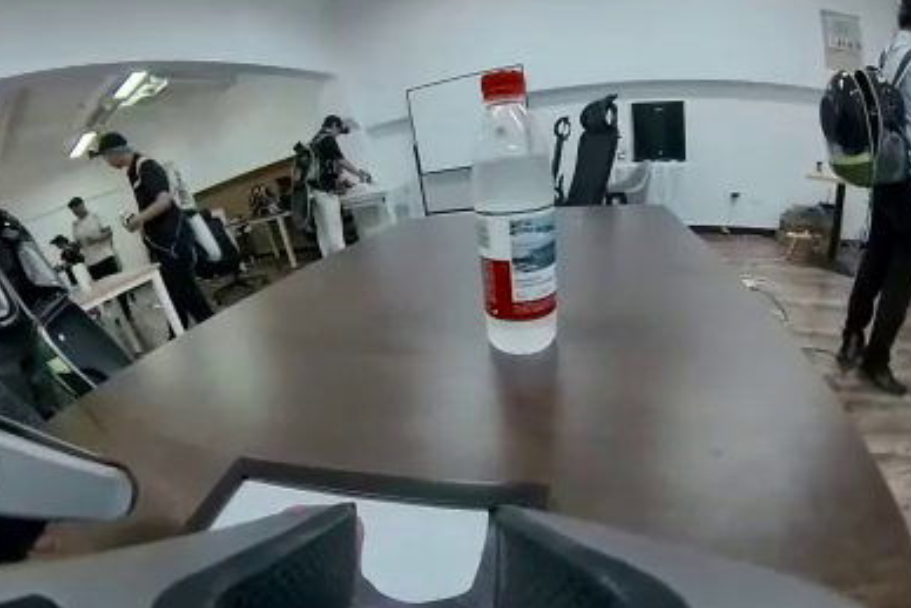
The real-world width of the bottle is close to 2.4 inches.
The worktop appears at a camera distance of 9.4 inches.
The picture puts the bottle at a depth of 10.2 inches.
